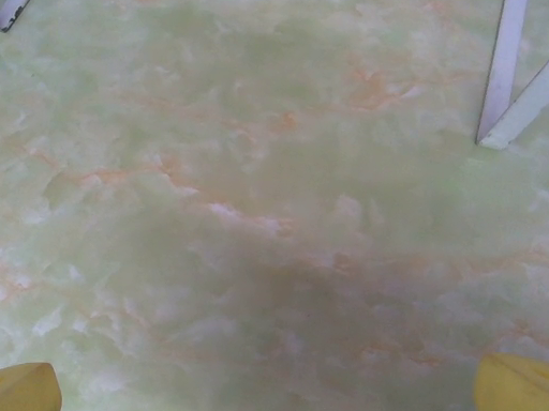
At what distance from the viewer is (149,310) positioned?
0.18 metres

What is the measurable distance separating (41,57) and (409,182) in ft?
0.70

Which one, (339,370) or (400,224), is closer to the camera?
(339,370)

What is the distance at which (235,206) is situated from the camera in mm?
200

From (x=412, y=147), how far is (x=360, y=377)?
0.371ft

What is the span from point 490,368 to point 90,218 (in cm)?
17.5

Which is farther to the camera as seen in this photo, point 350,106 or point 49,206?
point 350,106

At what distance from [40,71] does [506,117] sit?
9.48 inches

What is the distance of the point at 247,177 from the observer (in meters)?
0.21

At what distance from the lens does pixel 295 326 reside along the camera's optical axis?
179mm

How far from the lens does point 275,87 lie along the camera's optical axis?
0.23 metres

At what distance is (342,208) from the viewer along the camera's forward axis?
200 millimetres

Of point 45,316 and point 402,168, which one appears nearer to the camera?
point 45,316

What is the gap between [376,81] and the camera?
0.744ft

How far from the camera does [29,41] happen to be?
239 mm

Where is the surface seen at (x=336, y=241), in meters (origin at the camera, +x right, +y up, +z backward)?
(0.028, -0.017, -0.193)

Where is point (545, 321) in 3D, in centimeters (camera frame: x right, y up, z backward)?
(11.5, -5.0, -18.0)

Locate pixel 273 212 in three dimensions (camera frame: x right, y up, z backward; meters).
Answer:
(0.000, -0.003, -0.199)

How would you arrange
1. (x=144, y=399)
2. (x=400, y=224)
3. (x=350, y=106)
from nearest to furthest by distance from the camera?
(x=144, y=399) → (x=400, y=224) → (x=350, y=106)

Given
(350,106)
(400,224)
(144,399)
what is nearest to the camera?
(144,399)

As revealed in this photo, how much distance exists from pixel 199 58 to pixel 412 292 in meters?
0.17

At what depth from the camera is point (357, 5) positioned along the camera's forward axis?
24.7 cm

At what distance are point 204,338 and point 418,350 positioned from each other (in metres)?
0.09
